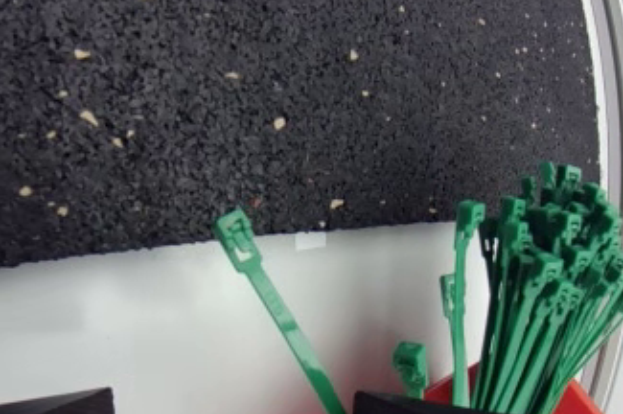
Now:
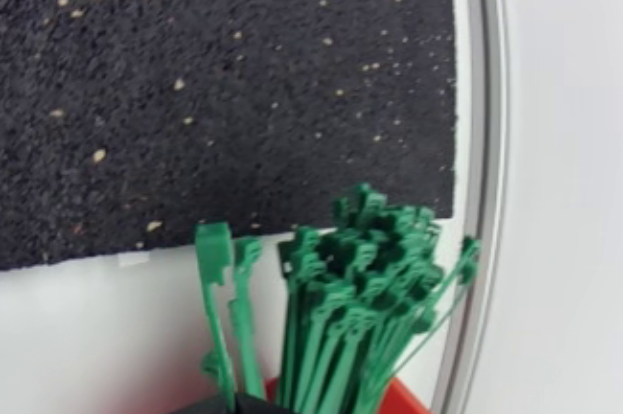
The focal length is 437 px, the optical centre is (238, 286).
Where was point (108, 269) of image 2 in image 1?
[285, 250]
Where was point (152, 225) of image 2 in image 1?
[335, 202]
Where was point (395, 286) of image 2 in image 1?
[596, 263]
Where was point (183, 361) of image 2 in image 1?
[354, 356]
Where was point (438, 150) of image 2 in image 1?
[584, 142]
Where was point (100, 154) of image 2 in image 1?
[280, 122]
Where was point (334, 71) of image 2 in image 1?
[491, 53]
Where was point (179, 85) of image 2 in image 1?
[353, 56]
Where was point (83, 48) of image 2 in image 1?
[254, 11]
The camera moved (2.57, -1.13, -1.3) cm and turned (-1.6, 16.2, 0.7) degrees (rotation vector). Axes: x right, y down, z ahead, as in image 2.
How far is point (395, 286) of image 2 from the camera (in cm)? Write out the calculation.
Match in image 1: (596, 263)
Lens distortion: too large to triangulate
Estimated depth ≈ 14.8 cm
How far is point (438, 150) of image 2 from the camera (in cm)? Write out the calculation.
Match in image 1: (584, 142)
Lens distortion: too large to triangulate
Estimated depth ≈ 33.0 cm
